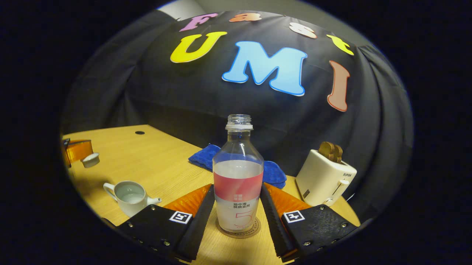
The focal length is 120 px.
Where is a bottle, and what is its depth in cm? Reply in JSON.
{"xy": [238, 160], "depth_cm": 11.3}
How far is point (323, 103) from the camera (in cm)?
40.1
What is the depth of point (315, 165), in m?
0.310
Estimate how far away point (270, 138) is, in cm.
48.4
